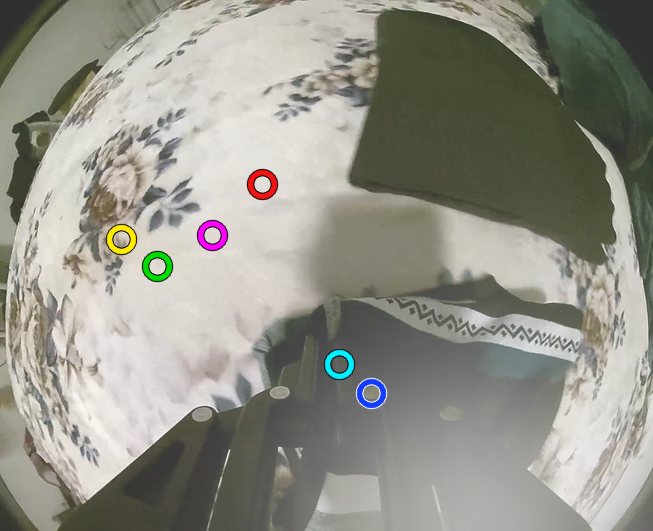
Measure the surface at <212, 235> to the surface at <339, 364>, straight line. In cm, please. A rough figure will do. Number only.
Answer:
11
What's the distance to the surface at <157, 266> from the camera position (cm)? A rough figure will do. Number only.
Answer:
14
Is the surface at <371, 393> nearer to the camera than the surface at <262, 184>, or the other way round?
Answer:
surface at <371, 393>
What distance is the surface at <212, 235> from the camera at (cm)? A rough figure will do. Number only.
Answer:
14
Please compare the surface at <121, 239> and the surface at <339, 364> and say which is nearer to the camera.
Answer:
surface at <339, 364>
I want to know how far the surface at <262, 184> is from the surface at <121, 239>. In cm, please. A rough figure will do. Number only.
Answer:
12
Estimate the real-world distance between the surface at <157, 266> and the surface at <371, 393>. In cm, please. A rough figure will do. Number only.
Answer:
15
